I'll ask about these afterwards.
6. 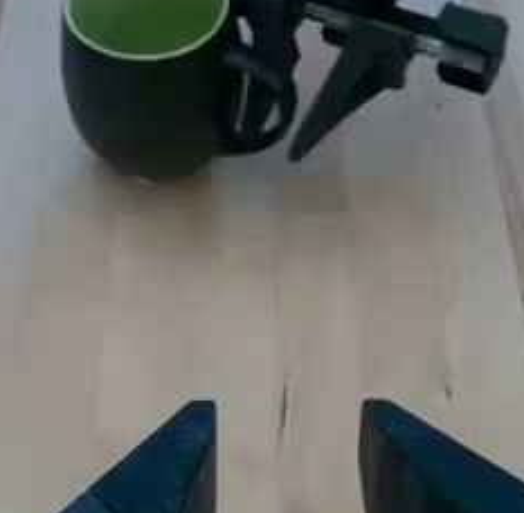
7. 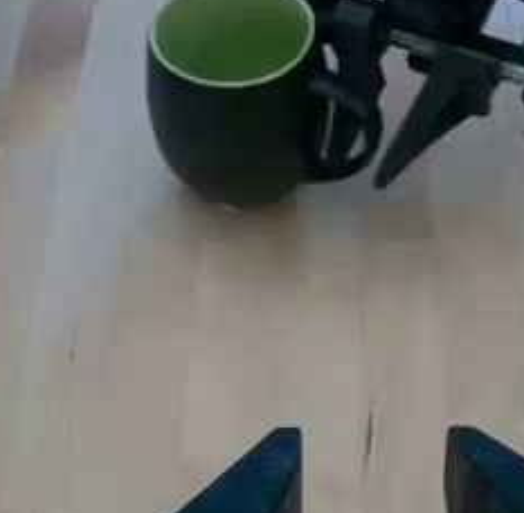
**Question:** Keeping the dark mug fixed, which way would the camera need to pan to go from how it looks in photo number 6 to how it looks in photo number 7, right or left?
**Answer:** left

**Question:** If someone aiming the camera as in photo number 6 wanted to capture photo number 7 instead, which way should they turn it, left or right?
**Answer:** left

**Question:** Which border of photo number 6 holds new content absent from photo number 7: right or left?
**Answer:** right

